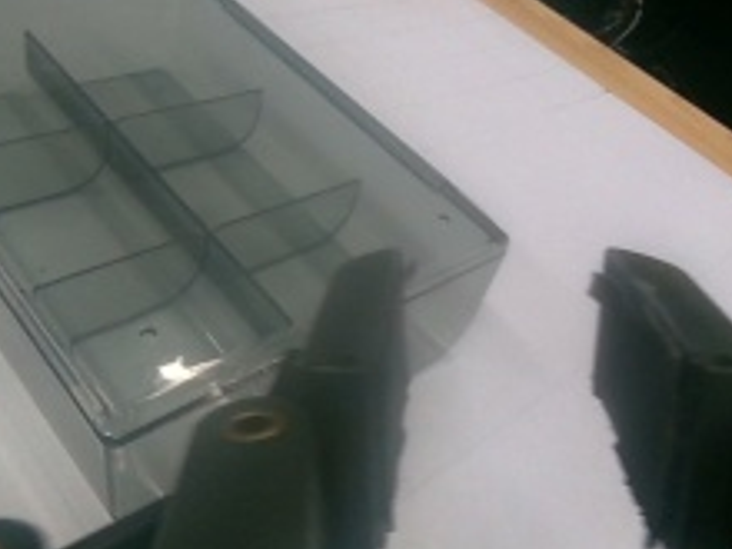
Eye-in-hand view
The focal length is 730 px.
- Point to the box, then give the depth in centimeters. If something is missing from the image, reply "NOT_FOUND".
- column 124, row 174, 24.9 centimeters
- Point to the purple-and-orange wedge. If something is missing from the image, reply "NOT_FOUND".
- NOT_FOUND
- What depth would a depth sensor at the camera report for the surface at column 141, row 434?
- 14.6 centimeters
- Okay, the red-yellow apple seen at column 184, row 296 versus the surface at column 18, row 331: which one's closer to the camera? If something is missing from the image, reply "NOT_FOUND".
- NOT_FOUND
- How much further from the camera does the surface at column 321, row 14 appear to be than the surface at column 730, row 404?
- 32.5 centimeters
